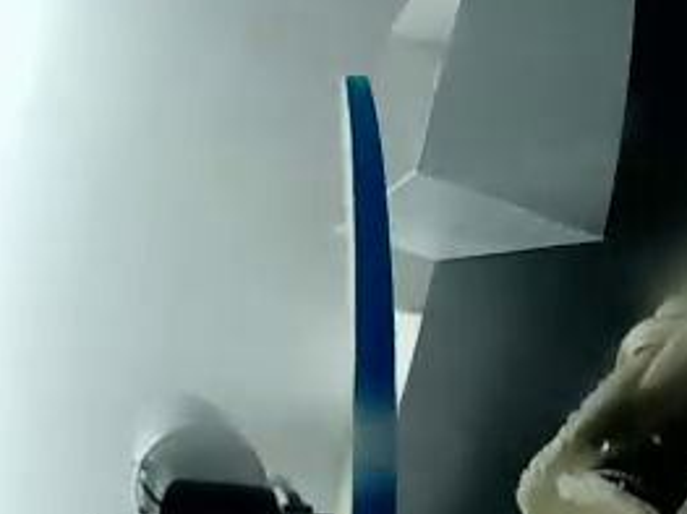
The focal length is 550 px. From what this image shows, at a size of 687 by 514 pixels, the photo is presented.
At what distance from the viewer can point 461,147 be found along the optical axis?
13.31 inches

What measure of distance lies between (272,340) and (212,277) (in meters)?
0.244

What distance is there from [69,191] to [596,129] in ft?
4.831

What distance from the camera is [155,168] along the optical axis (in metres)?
1.492

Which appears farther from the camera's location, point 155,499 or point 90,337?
point 90,337

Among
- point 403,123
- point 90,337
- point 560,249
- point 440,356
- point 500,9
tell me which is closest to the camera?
point 500,9

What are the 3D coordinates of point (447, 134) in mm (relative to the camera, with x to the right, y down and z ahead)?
(64, -78, 337)

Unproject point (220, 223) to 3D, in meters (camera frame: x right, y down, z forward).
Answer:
(-0.340, -0.099, 1.513)

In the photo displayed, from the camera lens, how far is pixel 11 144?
143.7 centimetres

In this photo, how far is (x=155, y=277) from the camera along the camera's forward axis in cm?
149.2

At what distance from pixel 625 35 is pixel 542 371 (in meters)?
0.271

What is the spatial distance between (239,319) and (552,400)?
124.3cm

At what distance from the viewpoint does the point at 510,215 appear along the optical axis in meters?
0.370

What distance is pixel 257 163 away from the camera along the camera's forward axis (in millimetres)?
1522

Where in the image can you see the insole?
(367, 397)

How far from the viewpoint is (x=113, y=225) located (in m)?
1.476

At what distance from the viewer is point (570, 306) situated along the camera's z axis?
0.369 meters

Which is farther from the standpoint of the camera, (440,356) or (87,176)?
(87,176)
